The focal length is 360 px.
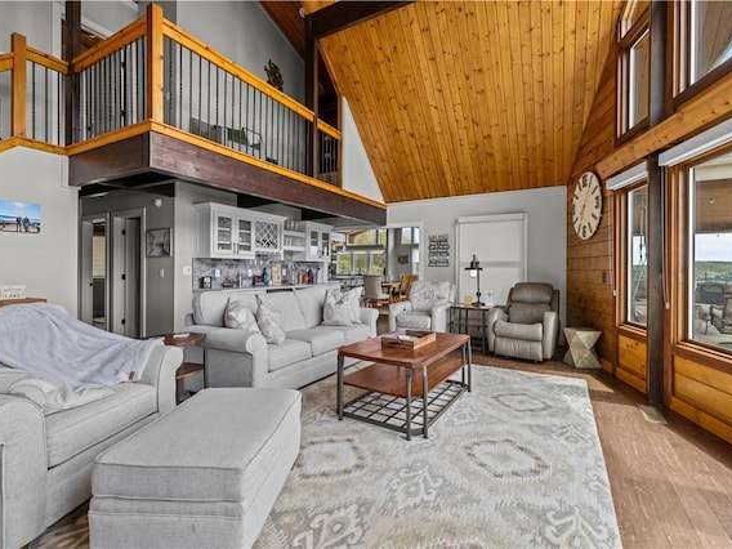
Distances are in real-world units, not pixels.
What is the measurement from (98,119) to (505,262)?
18.5ft

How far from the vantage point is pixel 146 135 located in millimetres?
2845

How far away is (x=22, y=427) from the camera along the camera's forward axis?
1443 millimetres

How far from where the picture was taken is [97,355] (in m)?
2.28

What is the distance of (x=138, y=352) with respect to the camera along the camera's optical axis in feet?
7.48

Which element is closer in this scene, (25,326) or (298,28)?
(25,326)

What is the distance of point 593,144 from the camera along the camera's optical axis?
454cm

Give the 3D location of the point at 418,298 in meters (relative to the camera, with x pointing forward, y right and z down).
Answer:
(5.62, 0.82, 0.37)

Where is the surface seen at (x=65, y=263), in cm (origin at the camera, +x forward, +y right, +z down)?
(361, -289, -11)

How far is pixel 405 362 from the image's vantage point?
249 centimetres

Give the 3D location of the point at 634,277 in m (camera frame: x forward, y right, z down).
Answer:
(3.69, 2.79, 0.03)

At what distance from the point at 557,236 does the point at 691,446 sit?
12.5 feet

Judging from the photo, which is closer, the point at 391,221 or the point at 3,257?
the point at 3,257

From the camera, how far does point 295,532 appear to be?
159cm

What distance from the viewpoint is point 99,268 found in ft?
24.5

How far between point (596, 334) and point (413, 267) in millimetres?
8110

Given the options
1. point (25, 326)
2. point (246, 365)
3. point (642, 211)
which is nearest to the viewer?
point (25, 326)

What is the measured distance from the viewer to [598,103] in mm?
4383

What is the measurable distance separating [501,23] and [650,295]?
3.32 metres

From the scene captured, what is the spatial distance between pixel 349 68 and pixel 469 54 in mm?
1723

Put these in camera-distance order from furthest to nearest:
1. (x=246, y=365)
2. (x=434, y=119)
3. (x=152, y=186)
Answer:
(x=434, y=119)
(x=152, y=186)
(x=246, y=365)

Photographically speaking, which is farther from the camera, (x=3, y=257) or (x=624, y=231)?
(x=624, y=231)

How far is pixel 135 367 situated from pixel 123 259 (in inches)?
156
